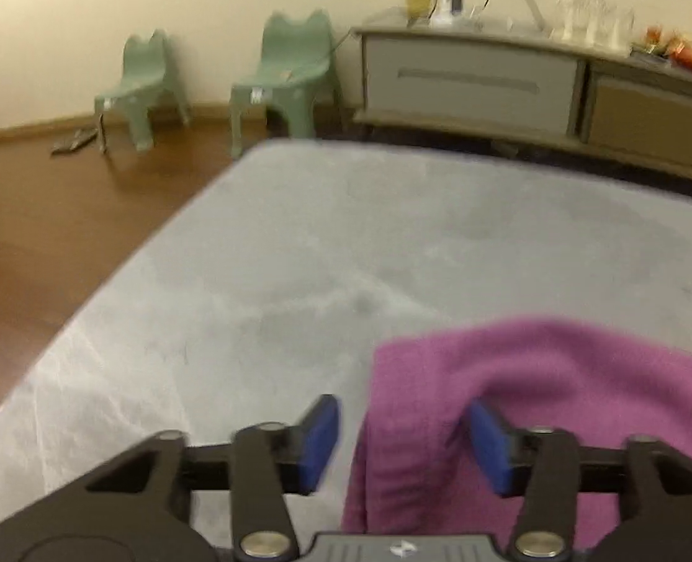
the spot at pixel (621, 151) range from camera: 102.0 centimeters
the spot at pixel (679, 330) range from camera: 24.1 centimeters
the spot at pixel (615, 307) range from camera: 26.3 centimeters
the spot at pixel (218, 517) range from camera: 17.7 centimeters
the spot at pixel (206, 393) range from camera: 24.1 centimeters
